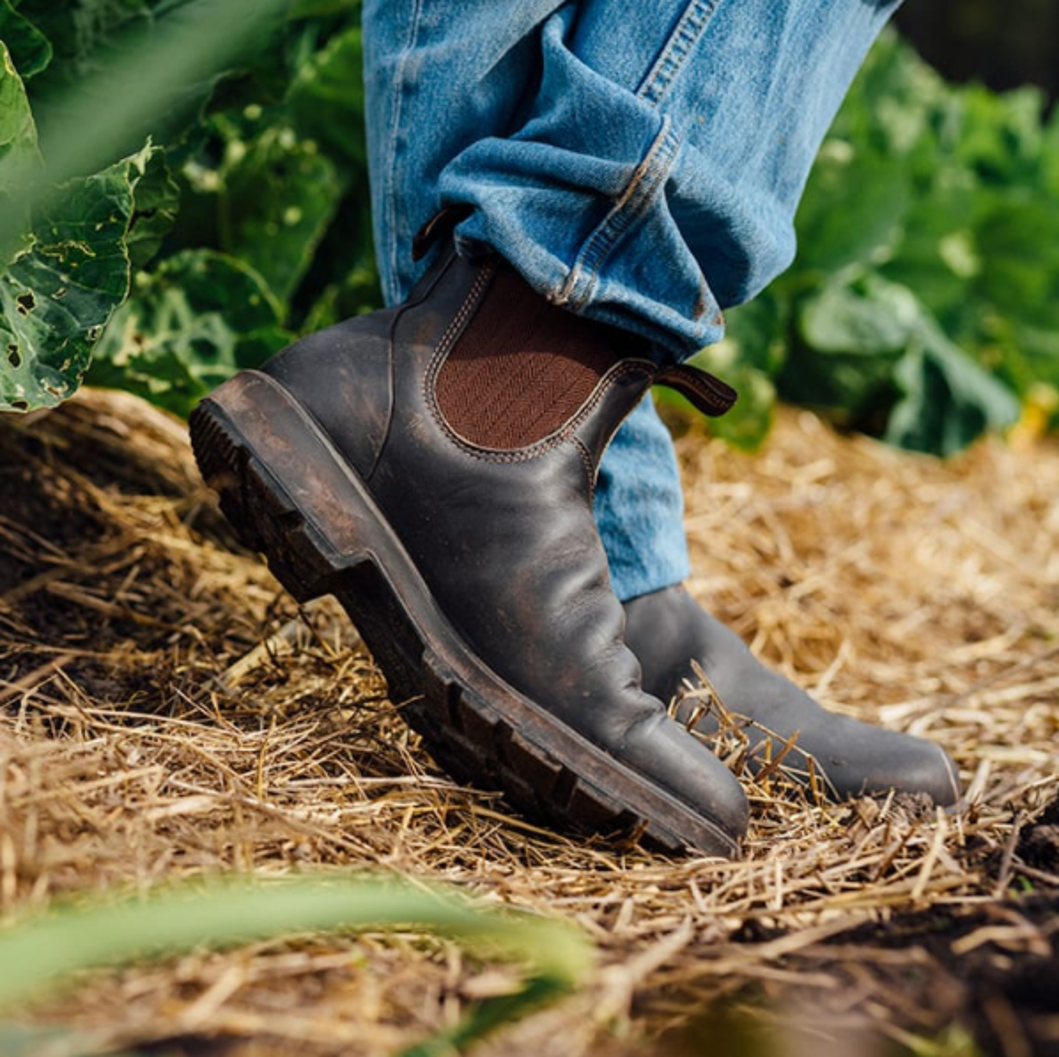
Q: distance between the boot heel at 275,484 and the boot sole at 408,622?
Roughly 7.8 centimeters.

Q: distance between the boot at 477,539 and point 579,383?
Roughly 7.7 centimeters.

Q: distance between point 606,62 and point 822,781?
Roughly 32.4 centimeters.

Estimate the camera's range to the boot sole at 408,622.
Roughly 76.2 centimeters.

